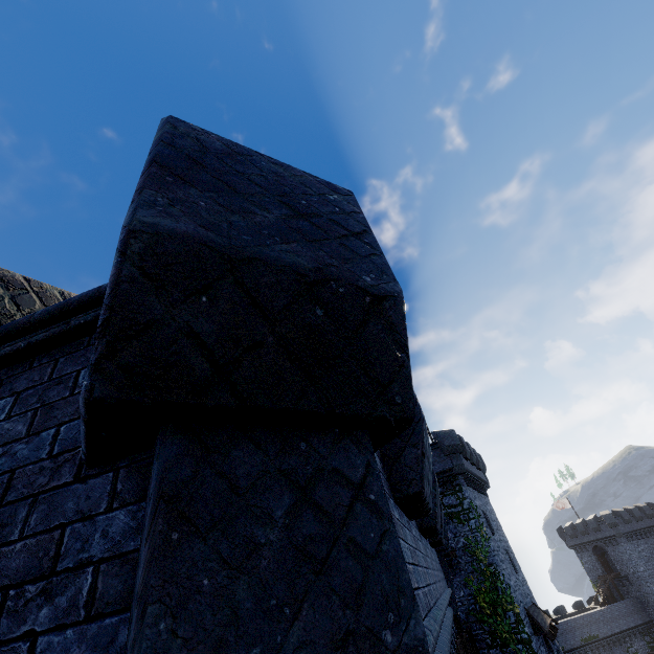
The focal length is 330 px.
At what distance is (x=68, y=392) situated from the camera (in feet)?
5.37

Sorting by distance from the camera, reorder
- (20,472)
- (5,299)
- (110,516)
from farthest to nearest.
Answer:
(5,299)
(20,472)
(110,516)

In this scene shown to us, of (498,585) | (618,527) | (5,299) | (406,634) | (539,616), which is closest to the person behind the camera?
(406,634)

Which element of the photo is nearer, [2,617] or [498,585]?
[2,617]

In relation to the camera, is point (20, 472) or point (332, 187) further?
point (332, 187)

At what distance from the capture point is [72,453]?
1.40 m

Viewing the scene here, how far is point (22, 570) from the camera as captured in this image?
1.17 meters

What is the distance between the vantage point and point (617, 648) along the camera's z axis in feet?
146

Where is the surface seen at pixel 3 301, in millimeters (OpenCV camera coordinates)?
(-2522, -204, 2594)

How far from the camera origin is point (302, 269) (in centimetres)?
157

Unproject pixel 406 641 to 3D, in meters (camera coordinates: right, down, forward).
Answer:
(0.25, 1.00, 1.07)

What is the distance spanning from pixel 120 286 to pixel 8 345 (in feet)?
4.40

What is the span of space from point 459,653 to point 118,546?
23.2 meters

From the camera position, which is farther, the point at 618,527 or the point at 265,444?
the point at 618,527

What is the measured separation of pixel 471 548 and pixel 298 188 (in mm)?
27818

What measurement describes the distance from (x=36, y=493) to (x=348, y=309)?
1.52 metres

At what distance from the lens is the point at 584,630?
147 feet

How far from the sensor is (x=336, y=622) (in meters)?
1.02

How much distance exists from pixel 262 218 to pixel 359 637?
1.68 metres

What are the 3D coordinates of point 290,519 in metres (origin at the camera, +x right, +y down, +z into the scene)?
(-0.12, 0.65, 1.14)

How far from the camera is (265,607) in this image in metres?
0.96

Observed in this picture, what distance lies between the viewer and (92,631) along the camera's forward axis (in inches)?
38.9

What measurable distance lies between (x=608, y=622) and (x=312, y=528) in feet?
234
